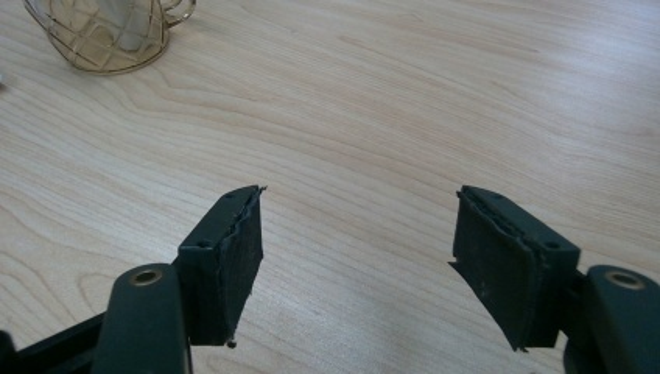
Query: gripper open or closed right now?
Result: It's open, with a clear gap between the fingers.
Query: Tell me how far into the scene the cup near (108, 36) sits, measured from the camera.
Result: Around 20.8cm.
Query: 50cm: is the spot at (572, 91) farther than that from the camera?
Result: No.
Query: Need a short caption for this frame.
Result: Dark robot gripper over a light wood-grain surface, with a gold wire-patterned object in the corner.
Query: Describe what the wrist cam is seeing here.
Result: Two dark gripper fingers with rough-edged pads reach in from the bottom corners over a light wood-grain surface. A gold wire-patterned object with a handle, cut off by the frame, sits at the top left with something pale inside or behind it. The surface between the fingers is empty.
